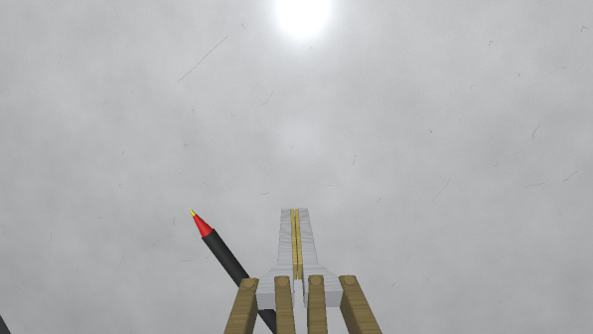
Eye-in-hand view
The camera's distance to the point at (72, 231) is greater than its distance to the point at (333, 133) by 1 in.
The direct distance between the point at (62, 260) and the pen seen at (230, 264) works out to 5 in.
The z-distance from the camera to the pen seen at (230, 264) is 7 in.
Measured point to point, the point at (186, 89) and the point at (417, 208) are 6 in apart.
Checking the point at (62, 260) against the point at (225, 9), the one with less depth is the point at (225, 9).
